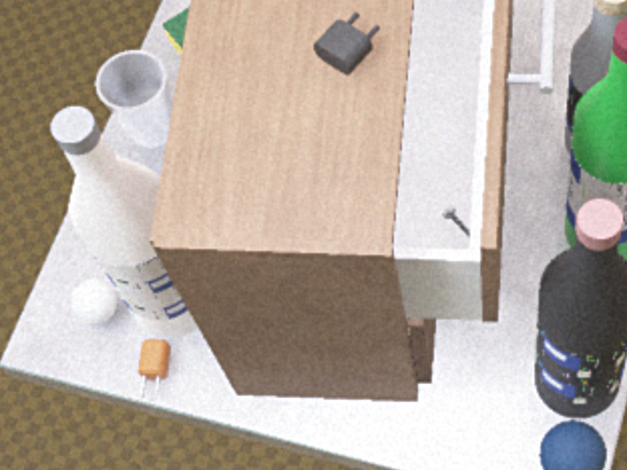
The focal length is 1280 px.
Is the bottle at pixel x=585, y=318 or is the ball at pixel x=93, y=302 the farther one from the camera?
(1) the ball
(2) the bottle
1
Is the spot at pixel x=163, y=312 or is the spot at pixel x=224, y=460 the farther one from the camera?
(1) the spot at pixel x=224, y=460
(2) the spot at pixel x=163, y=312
1
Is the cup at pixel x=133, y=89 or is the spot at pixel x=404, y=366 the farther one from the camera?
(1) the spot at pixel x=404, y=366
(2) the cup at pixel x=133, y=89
2
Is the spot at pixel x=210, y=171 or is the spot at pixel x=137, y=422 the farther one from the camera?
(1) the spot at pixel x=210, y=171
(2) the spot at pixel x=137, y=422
2
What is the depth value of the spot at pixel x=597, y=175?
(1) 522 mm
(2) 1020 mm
2
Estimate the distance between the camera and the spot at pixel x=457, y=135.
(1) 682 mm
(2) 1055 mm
2
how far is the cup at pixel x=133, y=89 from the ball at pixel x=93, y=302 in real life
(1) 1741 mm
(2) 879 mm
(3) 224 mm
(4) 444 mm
3
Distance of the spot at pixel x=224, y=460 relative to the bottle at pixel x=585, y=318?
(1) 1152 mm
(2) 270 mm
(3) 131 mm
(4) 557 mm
1
